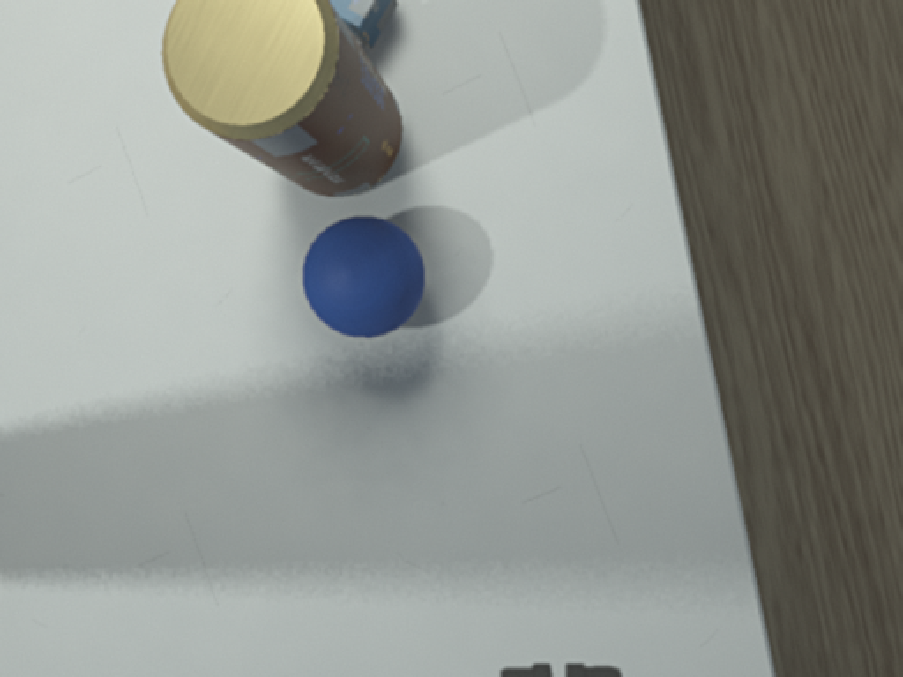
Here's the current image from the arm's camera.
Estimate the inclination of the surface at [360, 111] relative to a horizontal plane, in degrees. approximately 90 degrees
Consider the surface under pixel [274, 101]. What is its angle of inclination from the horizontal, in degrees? approximately 0 degrees
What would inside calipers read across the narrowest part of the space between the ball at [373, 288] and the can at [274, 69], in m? approximately 0.016 m
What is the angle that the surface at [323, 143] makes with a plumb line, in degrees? approximately 0 degrees
